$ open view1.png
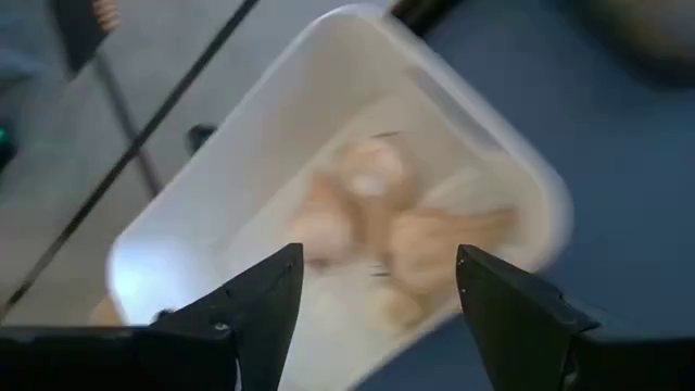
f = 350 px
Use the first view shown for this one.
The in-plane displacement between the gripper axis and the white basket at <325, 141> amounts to 0.028 metres to the left and 0.011 metres up.
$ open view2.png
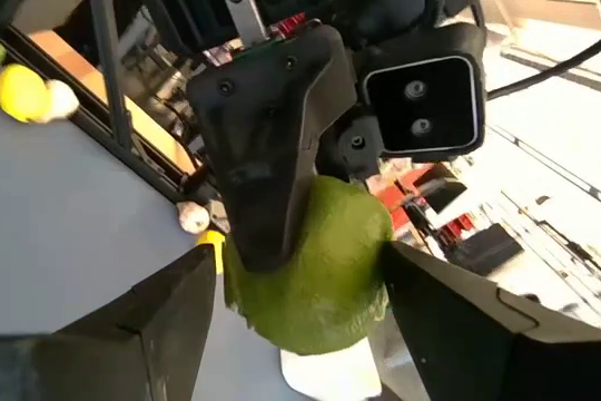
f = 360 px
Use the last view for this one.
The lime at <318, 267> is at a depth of 0.090 metres.
